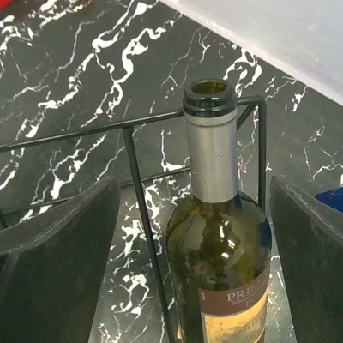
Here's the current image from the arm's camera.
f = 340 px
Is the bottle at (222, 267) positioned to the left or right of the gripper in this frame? right
